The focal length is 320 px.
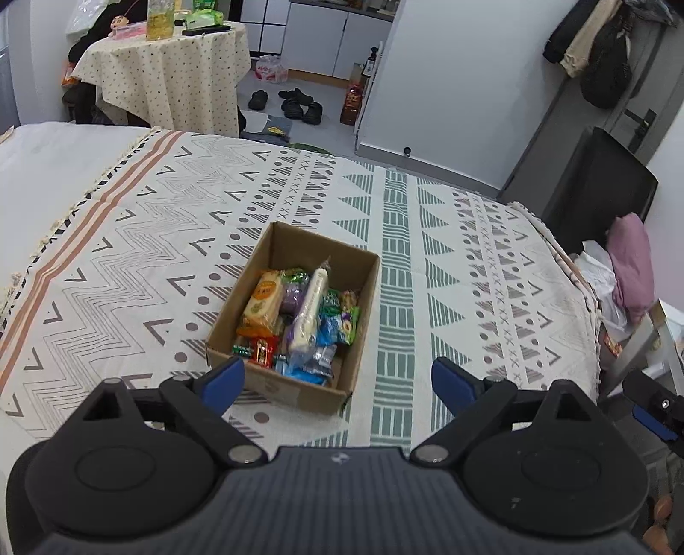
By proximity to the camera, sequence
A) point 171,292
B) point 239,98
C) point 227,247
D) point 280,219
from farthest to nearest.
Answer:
point 239,98
point 280,219
point 227,247
point 171,292

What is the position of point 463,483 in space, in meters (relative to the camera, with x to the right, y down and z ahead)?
(0.024, 0.039, 0.050)

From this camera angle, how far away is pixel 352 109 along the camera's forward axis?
1765 mm

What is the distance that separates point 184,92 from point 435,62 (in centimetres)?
115.2

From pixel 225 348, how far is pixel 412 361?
0.250 meters

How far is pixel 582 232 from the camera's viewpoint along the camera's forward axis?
693mm

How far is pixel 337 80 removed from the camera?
2.307m

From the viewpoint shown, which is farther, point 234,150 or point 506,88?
point 506,88

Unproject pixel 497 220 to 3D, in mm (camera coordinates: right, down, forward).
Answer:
(393, -159, 711)

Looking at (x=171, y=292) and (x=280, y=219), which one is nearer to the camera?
(x=171, y=292)

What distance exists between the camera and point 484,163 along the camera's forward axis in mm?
1586

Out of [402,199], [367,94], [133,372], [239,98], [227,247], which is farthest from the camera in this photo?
[239,98]

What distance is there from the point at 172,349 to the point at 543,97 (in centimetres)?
185.9

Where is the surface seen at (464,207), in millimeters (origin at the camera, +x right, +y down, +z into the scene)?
(303, -187, 714)

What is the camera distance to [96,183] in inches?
20.36

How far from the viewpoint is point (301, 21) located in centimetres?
191.5

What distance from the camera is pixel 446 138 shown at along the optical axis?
152.2 cm

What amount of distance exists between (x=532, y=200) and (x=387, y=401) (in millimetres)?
1508

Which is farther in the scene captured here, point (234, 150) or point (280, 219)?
point (234, 150)

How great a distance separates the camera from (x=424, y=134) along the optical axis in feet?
5.022

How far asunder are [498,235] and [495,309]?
0.766 ft

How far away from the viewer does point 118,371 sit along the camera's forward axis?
32.3cm

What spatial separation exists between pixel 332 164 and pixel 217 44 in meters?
0.532
